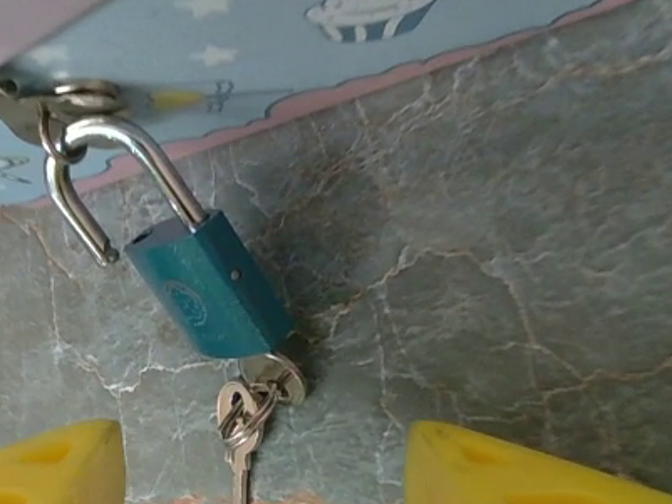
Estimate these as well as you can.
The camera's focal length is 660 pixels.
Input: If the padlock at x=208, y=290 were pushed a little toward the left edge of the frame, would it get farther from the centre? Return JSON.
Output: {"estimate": "yes"}
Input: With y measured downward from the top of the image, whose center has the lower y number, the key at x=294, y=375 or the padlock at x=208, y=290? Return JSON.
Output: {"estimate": "the padlock"}
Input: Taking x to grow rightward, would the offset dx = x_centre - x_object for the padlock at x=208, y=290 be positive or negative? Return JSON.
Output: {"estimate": "positive"}
